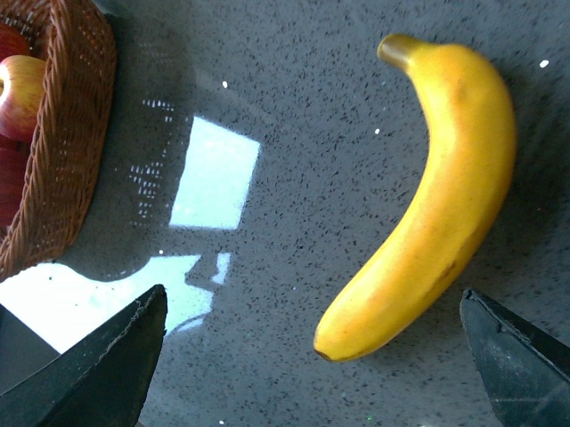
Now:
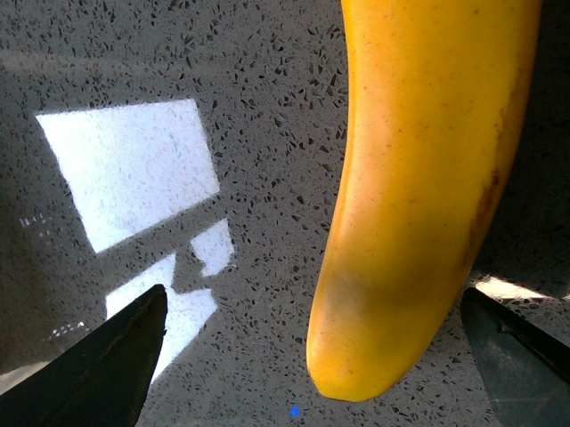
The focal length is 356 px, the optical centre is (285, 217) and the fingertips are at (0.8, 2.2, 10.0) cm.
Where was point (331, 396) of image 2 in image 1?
[322, 350]
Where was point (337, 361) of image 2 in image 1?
[340, 323]
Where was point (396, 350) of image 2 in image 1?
[375, 328]
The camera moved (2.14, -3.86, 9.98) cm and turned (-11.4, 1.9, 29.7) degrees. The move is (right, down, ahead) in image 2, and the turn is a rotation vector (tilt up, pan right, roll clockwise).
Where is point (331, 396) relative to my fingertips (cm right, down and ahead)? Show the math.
Match in image 1: (322, 350)
Lens distortion: small
Corrected for the turn = (322, 350) rotated by (11.4, -1.9, -29.7) degrees = (350, 246)
Shift in y = 246 - 396 = -150 px
Pixels from centre = 246 - 217 = 29 px
Depth = (focal length × move down - pixels from centre × move ahead) / shift = (356 × (-3.86) - 29 × 9.98) / (-150) = (-1374.16 - 289.42) / (-150) = -1663.58 / (-150) = 11.1 cm
Right of the camera = (x - centre x) × depth / focal length = (331 - 285) × 11.1 / 356 = 1.4 cm
Down from the camera = (y - centre y) × depth / focal length = (396 - 217) × 11.1 / 356 = 5.6 cm
From the fingertips = (right, down, depth) - fingertips = (1.4, 5.6, 11.1) - (0.8, 2.2, 10.0) = (0.6, 3.4, 1.1) cm
Is that point where the fingertips would close? no
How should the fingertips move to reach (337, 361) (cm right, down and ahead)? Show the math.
Match in image 1: (340, 323)
Lens distortion: small
Corrected for the turn = (340, 323) rotated by (11.4, -1.9, -29.7) degrees = (353, 216)
Shift in y = 216 - 361 = -145 px
Pixels from centre = 216 - 217 = -1 px
Depth = (focal length × move down - pixels from centre × move ahead) / shift = (356 × (-3.86) - (-1) × 9.98) / (-145) = (-1374.16 - (-9.98)) / (-145) = -1364.18 / (-145) = 9.4 cm
Right of the camera = (x - centre x) × depth / focal length = (337 - 285) × 9.4 / 356 = 1.4 cm
Down from the camera = (y - centre y) × depth / focal length = (361 - 217) × 9.4 / 356 = 3.8 cm
From the fingertips = (right, down, depth) - fingertips = (1.4, 3.8, 9.4) - (0.8, 2.2, 10.0) = (0.6, 1.6, -0.6) cm
Is that point where the fingertips would close? maybe
